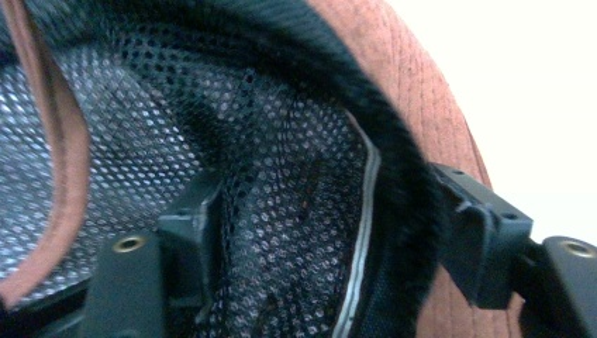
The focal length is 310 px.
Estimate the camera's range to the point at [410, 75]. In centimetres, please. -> Approximately 12.0 centimetres
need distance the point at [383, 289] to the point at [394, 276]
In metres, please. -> Approximately 0.005 metres
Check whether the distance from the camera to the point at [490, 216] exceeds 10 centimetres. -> No
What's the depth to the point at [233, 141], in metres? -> Approximately 0.106 metres
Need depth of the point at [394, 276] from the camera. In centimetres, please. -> Approximately 8.9 centimetres
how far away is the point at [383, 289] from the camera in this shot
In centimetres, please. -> Approximately 9.0 centimetres
